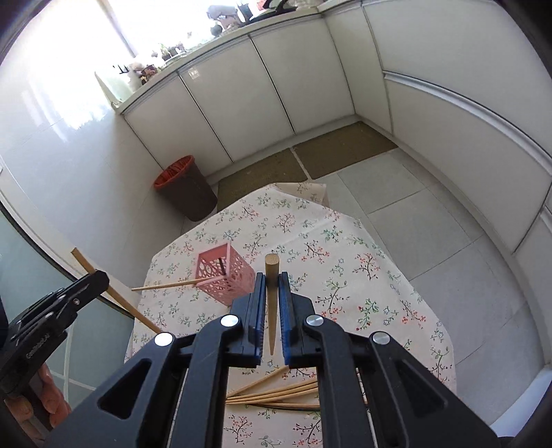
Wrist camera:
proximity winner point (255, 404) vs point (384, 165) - Point (255, 404)
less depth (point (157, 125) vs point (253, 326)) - Point (253, 326)
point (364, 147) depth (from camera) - 97.5 cm
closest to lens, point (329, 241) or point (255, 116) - Point (329, 241)
